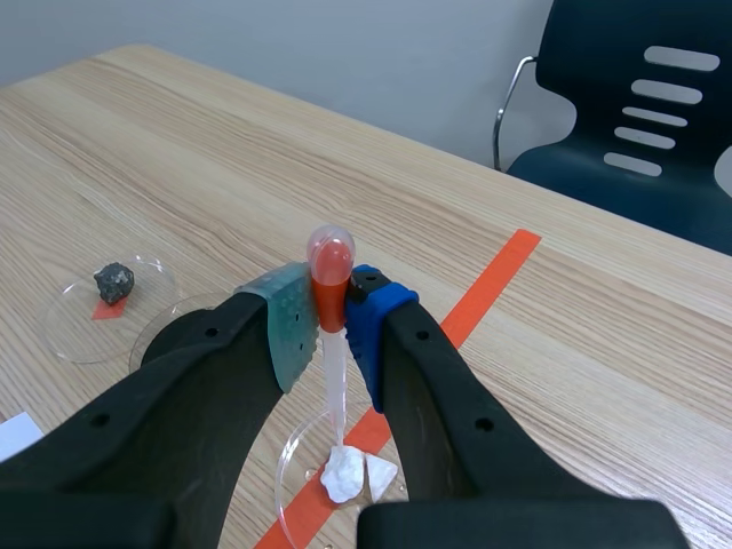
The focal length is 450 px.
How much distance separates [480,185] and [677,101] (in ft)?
1.960

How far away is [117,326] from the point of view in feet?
1.012

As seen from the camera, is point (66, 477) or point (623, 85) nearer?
point (66, 477)

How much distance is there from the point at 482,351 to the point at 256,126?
350 mm

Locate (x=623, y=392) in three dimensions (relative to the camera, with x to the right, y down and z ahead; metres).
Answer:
(0.149, 0.072, 0.263)

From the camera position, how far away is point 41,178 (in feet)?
1.425

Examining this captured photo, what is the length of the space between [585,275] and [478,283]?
0.259ft

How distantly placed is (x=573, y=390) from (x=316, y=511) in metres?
0.162

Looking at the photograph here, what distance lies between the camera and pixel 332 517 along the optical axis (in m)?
0.222

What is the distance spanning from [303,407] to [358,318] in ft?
0.585

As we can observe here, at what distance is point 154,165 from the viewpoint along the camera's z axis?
1.451 ft

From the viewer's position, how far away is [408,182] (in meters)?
0.407

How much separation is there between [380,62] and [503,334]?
0.805 metres

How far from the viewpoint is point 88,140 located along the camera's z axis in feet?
1.579

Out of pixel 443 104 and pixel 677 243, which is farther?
pixel 443 104

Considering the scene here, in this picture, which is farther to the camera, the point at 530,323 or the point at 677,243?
the point at 677,243

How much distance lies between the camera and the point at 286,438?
0.252m

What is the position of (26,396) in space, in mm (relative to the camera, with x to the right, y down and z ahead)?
(-214, 77, 273)

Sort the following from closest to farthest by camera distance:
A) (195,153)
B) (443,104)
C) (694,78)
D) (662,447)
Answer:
1. (662,447)
2. (195,153)
3. (694,78)
4. (443,104)

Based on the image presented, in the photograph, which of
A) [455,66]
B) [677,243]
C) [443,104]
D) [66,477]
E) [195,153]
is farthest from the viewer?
[443,104]

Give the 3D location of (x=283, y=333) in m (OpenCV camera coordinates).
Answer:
(-0.020, 0.013, 0.099)

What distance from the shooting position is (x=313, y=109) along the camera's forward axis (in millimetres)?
506

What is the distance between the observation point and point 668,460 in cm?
23.7
